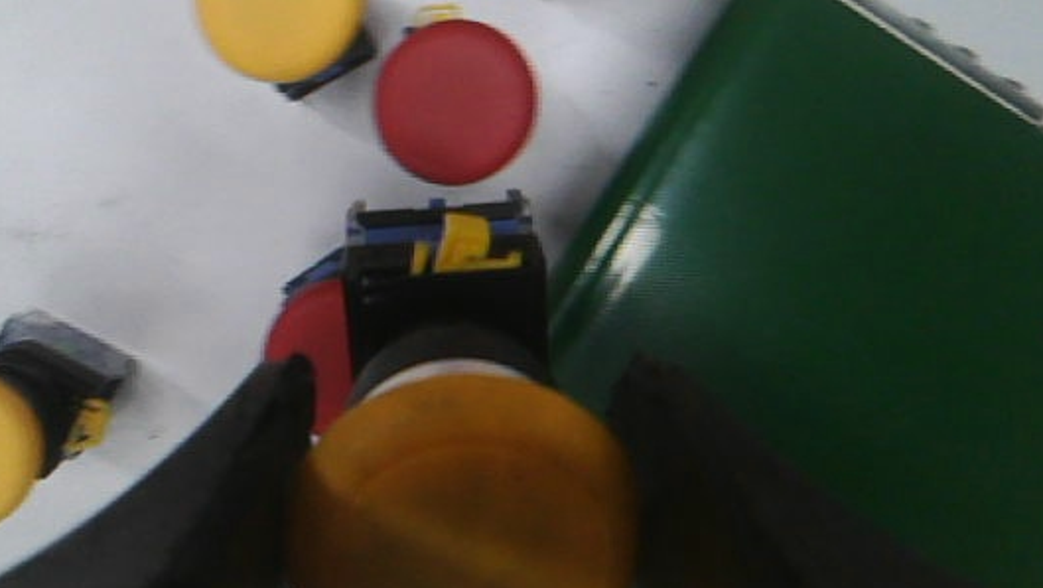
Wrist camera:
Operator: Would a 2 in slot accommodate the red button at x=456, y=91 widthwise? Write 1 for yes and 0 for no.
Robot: 1
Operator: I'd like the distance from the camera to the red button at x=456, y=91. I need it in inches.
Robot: 8.7 in
